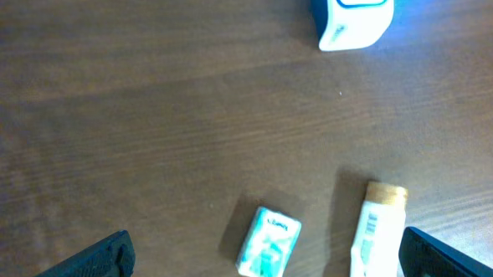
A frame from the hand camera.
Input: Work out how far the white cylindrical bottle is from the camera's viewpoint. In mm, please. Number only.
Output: 330
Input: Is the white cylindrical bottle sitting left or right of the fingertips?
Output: right
